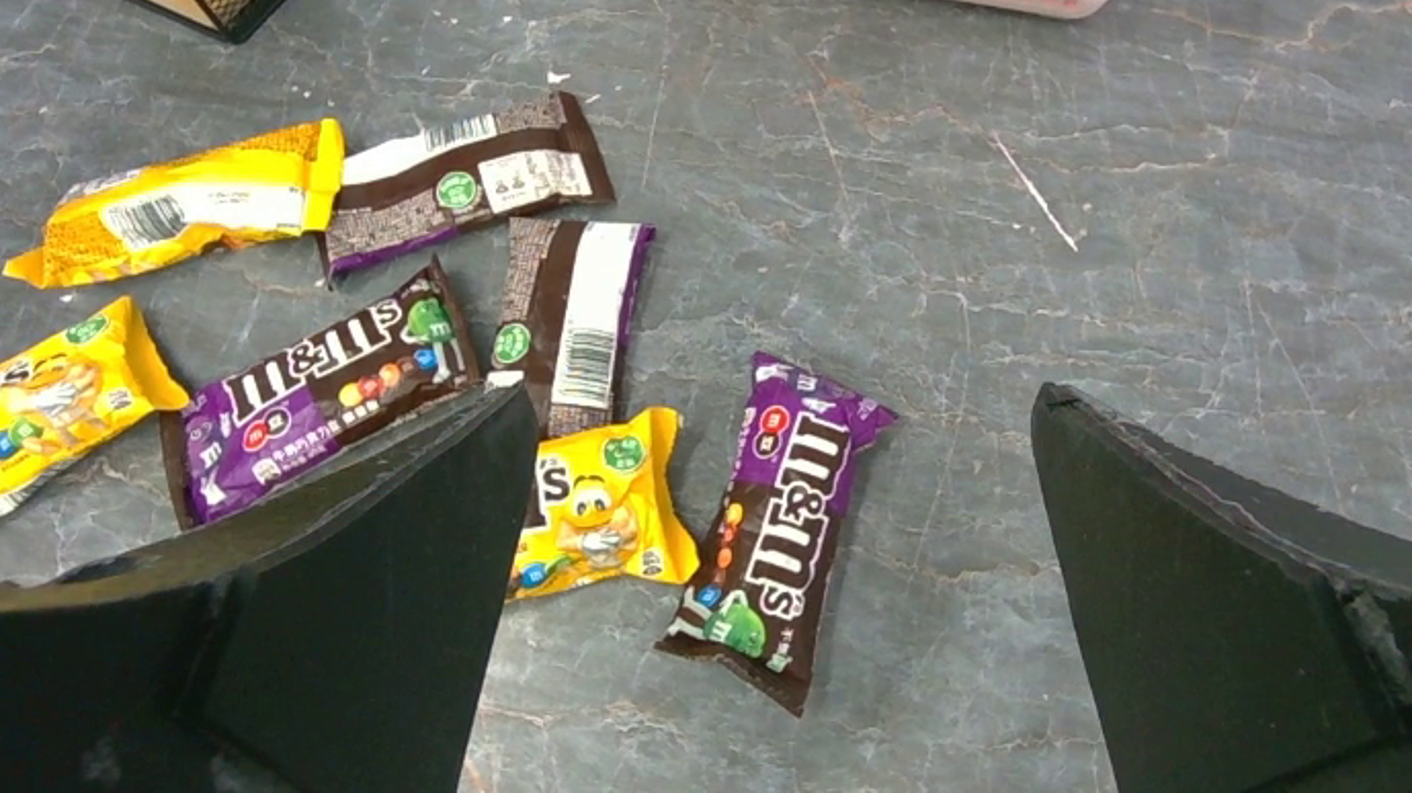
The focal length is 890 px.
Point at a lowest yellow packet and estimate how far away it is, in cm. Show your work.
Location: (605, 531)
Endpoints: (589, 431), (603, 577)
Size in pixels = sqrt((603 - 589)^2 + (577 - 431)^2) = 147 px
Physical size: about 5.2 cm
Distance from the camera = focal length * physical size / size in pixels = 890 * 5.2 / 147 = 31.5 cm
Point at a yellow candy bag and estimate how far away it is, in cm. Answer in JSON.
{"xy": [31, 412], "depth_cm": 32.0}
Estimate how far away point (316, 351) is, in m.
0.341
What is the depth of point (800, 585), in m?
0.303
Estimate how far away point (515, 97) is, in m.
0.419
